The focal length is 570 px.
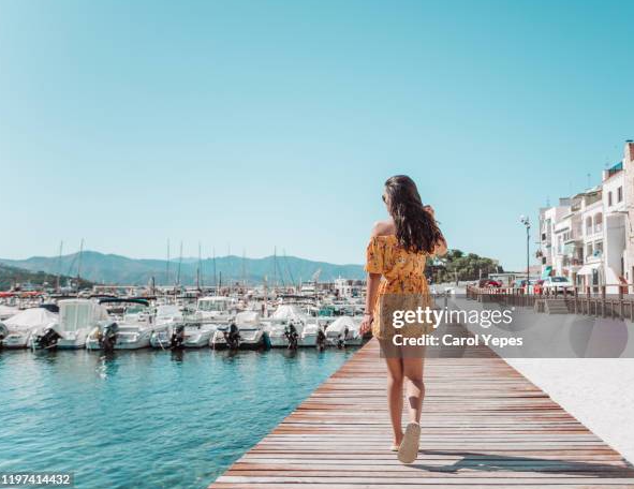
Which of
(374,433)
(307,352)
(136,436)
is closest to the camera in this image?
(374,433)

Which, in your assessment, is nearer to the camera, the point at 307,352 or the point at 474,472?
the point at 474,472

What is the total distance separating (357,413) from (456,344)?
8.83 metres

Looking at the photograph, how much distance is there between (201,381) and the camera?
1059 inches

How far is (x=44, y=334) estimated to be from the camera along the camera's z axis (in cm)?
3897

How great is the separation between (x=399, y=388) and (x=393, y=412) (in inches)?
8.5

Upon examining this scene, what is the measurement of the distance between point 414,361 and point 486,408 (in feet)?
9.72

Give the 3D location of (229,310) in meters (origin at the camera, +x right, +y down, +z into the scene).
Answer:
(-7.56, 5.68, 49.52)

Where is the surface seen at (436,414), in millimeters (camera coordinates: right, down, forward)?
(1330, 1900, 6420)

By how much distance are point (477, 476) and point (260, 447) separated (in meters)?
1.85

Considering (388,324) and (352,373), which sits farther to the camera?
(352,373)

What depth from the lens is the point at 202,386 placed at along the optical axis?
83.5ft

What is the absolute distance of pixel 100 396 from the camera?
23.5m

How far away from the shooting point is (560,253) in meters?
58.6

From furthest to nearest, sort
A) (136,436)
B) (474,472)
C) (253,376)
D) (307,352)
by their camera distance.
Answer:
(307,352), (253,376), (136,436), (474,472)

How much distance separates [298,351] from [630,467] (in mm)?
34022

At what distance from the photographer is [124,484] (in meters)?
11.7

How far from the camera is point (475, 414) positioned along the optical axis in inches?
251

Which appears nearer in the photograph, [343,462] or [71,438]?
[343,462]

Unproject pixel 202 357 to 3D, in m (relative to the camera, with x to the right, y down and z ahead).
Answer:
(-7.04, 6.95, 35.37)

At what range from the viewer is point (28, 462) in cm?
1407

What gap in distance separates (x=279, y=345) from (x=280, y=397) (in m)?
15.7

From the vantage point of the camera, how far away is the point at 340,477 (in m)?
4.05
